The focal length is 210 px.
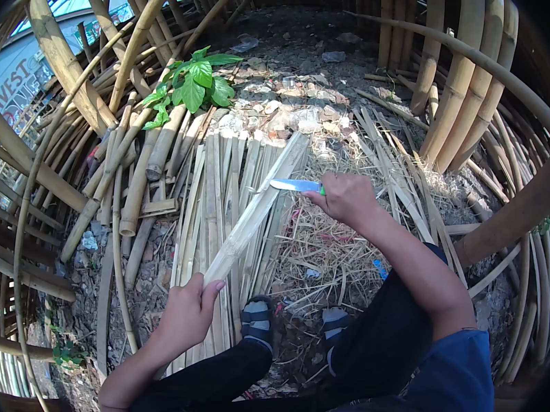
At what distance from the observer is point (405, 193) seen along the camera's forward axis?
66.6 centimetres

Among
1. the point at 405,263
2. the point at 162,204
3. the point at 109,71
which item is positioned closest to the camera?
the point at 405,263

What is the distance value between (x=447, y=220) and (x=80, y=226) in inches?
68.87

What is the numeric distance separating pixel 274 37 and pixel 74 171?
6.796ft

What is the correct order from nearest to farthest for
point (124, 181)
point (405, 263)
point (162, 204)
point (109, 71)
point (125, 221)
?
point (405, 263), point (125, 221), point (162, 204), point (124, 181), point (109, 71)

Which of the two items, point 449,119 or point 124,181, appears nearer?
point 449,119

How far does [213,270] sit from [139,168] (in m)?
0.719

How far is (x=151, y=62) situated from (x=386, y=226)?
2.109 m

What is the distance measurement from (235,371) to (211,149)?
30.89 inches

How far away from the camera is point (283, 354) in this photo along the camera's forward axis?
1.838 feet

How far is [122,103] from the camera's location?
1198mm

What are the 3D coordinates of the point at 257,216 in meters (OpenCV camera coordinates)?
(-0.027, 0.015, 0.317)

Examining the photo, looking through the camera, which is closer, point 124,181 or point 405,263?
point 405,263

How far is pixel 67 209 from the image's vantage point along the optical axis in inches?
34.86

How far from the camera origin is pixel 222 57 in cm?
88.2

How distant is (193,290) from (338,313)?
1.595 ft

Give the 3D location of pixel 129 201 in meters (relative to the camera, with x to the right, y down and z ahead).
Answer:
(-0.556, -0.023, 0.675)

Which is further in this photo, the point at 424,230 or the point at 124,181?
the point at 124,181

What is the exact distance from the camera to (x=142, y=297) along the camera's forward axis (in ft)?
2.210

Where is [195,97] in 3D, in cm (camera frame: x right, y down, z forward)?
(-38.2, -53.8, 89.0)

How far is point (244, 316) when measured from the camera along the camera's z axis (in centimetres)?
55.4

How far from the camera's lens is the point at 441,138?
609mm

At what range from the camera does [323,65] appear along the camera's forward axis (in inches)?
48.83
